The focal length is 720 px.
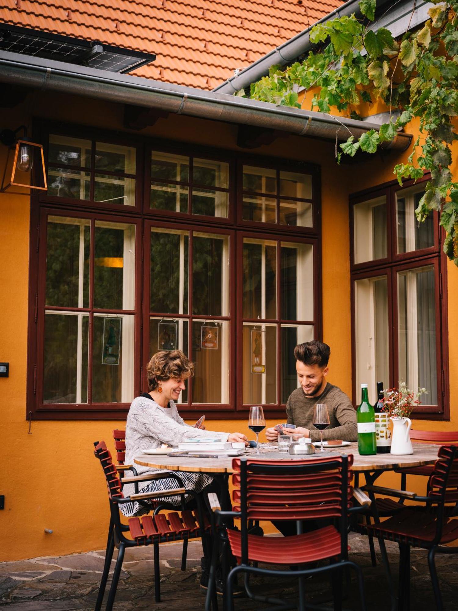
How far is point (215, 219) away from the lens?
6.09 m

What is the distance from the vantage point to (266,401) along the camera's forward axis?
620 centimetres

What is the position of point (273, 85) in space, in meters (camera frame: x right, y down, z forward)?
(0.39, -1.91, 6.31)

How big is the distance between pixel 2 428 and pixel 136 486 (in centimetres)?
153

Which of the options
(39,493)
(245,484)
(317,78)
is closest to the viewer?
(245,484)

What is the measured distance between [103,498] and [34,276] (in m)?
1.73

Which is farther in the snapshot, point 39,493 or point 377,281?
point 377,281

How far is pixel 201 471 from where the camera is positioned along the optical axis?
3211 mm

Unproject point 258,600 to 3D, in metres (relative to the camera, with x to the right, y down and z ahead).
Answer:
(0.14, 1.38, 3.40)

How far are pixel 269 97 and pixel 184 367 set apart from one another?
2.84 metres

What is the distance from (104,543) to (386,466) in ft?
9.38

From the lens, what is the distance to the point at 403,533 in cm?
348

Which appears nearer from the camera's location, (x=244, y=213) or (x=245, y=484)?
(x=245, y=484)

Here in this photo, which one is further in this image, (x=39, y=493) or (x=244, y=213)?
(x=244, y=213)

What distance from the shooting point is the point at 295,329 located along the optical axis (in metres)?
6.41

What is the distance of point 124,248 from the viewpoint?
5766 millimetres

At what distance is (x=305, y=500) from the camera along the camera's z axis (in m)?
2.92

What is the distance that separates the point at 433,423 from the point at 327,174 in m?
2.44

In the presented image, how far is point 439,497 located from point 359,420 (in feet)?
1.87

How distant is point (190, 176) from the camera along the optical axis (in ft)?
19.8

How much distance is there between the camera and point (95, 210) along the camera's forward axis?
5.60 m

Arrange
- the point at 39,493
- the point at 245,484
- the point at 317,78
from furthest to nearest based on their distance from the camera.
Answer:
1. the point at 317,78
2. the point at 39,493
3. the point at 245,484

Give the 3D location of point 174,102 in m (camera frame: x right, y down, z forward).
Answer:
(-0.39, -1.45, 5.18)
